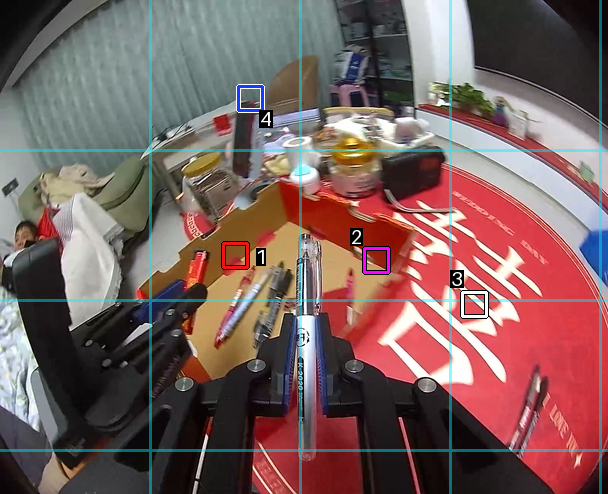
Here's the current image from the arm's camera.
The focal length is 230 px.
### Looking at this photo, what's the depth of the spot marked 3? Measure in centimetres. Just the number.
25.6

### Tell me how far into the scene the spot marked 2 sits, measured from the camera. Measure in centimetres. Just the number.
32.6

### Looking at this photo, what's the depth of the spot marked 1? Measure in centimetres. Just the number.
38.5

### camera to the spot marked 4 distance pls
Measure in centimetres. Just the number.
182.1

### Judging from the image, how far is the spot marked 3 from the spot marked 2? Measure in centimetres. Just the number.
15.8

